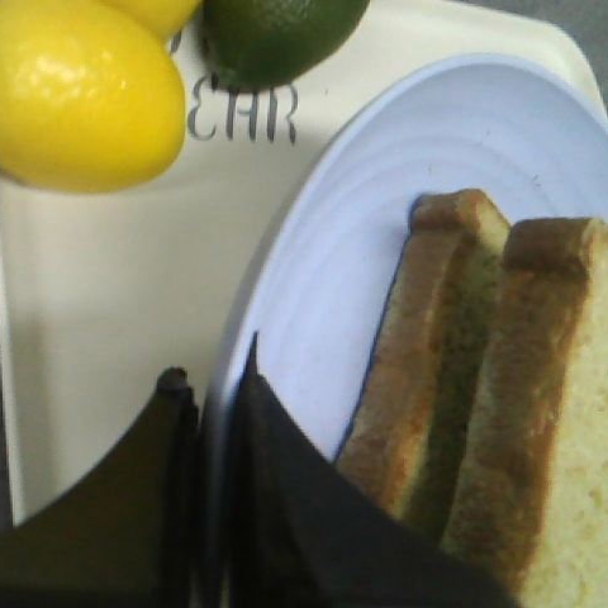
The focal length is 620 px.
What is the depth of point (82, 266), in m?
0.220
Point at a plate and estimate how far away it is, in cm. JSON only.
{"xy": [490, 123], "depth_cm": 17.8}
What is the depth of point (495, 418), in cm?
14.0
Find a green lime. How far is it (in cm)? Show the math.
Pixel: (262, 43)
Edge pixels: (207, 44), (341, 44)
Span in the image = 341 − 207 = 134 px
True span ≈ 5.4 cm
Depth = focal length × true span / span in the image = 620 × 5.4 / 134 = 25.0 cm
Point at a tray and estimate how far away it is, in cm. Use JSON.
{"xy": [115, 285], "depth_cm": 22.4}
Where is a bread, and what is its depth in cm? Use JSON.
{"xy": [400, 455], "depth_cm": 14.7}
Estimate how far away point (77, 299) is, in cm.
21.6
